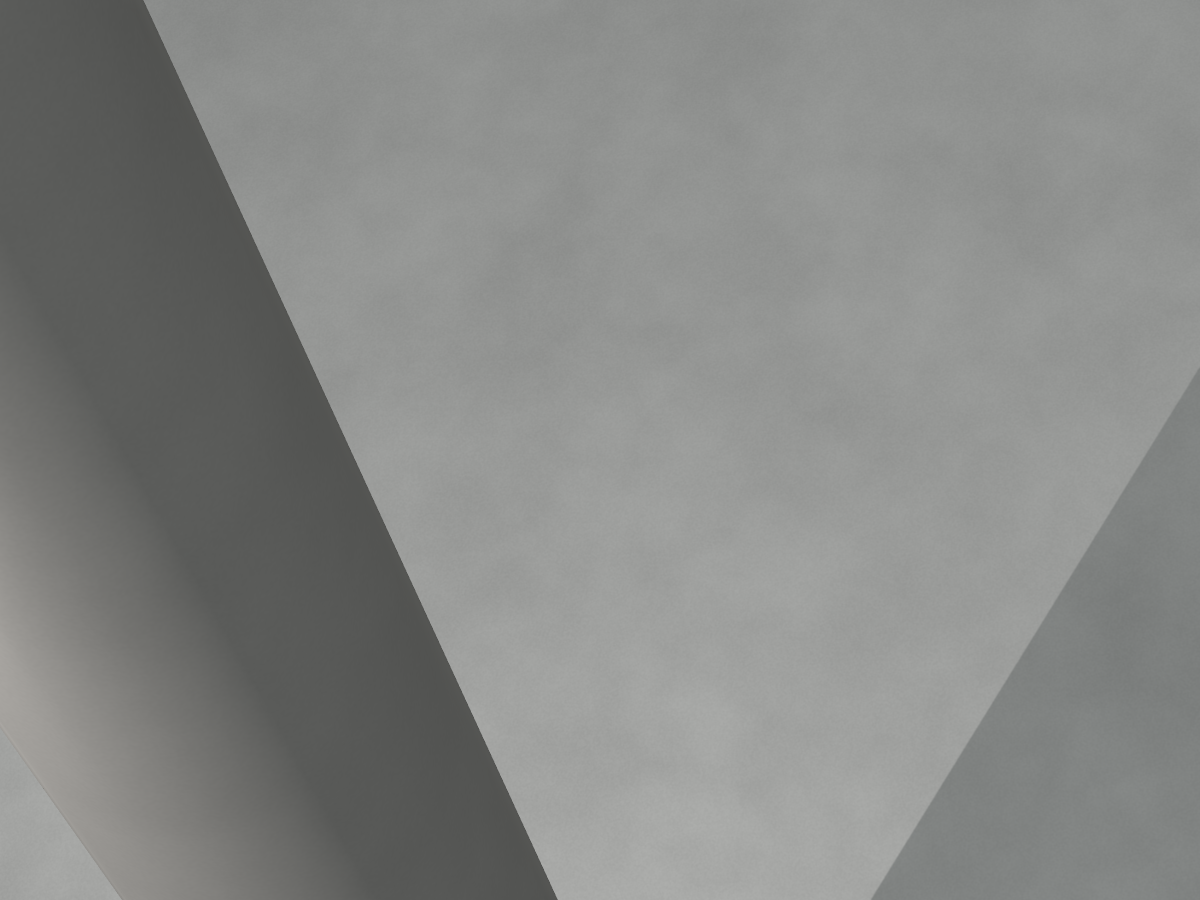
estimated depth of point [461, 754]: 50.9 cm
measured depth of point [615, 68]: 101.4 cm
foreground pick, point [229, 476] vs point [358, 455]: Point [229, 476]
